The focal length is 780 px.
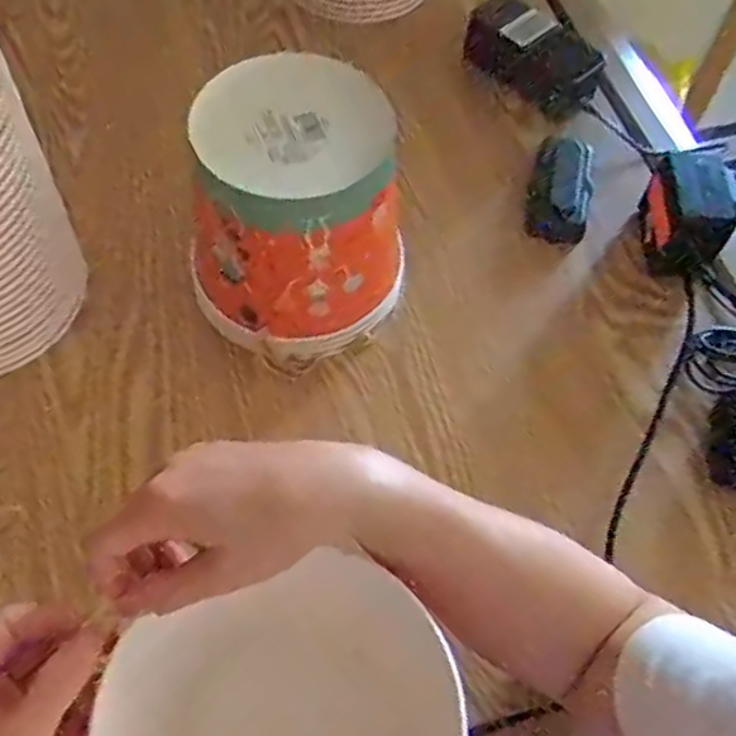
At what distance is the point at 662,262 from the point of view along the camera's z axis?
0.64 metres

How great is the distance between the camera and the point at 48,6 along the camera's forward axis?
0.77 metres

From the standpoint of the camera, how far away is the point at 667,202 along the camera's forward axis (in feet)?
2.04

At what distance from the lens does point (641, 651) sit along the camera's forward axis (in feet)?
1.28

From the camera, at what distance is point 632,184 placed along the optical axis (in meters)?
0.67

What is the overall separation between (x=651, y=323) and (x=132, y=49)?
1.800ft

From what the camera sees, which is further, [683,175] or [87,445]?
[683,175]

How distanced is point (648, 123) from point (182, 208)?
451 mm

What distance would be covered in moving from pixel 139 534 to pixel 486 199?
450mm

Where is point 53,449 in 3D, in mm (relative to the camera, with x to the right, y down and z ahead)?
(-217, 56, 537)

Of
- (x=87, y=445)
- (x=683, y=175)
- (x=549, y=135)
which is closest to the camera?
(x=87, y=445)

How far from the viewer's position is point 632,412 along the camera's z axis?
23.08 inches

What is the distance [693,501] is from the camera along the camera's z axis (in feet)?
1.79

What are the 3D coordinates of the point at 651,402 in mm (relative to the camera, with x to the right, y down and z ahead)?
(215, 26, 588)

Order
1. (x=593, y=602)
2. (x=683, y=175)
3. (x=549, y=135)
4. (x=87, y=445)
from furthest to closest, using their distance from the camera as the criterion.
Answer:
1. (x=549, y=135)
2. (x=683, y=175)
3. (x=87, y=445)
4. (x=593, y=602)

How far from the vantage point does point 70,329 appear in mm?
586

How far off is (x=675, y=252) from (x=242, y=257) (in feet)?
1.17

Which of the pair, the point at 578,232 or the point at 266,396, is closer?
the point at 266,396

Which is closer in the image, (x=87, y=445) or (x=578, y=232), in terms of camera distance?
(x=87, y=445)

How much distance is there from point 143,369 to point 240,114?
8.01 inches

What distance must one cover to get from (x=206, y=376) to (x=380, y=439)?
137 mm

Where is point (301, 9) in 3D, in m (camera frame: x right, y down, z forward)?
(-0.067, -0.362, 0.785)

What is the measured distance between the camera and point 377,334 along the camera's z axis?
0.60 m
